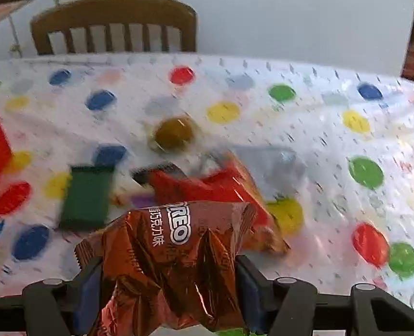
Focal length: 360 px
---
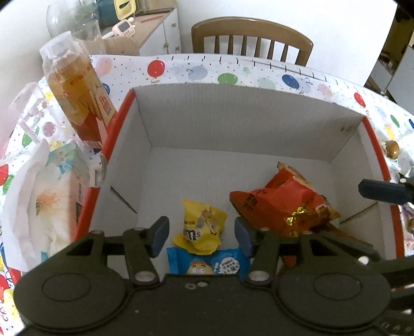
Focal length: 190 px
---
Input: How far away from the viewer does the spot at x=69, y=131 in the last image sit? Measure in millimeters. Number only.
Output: 248
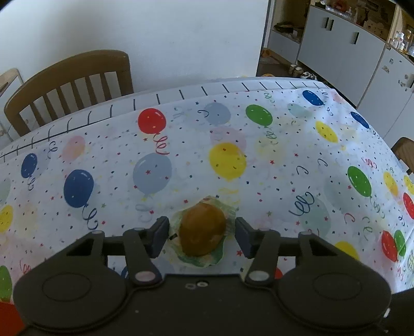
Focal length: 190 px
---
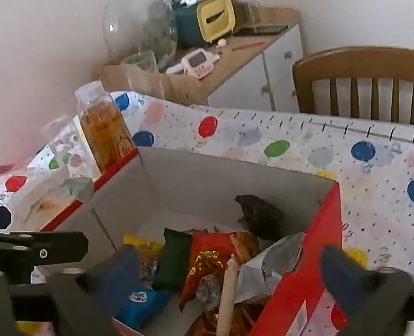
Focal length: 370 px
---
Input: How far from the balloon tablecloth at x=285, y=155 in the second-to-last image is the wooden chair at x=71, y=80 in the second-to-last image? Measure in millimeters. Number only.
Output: 589
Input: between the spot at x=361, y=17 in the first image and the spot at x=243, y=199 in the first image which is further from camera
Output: spot at x=361, y=17 in the first image
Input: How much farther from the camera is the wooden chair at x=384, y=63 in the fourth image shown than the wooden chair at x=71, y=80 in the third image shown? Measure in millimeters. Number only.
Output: 349
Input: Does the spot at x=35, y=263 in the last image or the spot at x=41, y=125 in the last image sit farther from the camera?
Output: spot at x=41, y=125 in the last image
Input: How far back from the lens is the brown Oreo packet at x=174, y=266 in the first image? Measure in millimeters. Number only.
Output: 129
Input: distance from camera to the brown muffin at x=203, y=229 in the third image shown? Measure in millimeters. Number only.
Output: 144
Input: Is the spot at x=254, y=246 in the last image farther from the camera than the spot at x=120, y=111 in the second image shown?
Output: Yep.
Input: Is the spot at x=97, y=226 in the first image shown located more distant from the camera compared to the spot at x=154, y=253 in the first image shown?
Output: Yep.
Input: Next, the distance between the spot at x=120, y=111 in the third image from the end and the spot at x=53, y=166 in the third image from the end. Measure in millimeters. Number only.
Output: 105
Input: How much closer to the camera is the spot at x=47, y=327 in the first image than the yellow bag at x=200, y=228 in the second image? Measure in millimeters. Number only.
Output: 113
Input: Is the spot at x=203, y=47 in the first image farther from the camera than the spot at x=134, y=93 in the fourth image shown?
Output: Yep.
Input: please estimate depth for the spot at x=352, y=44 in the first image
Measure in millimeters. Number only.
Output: 1155
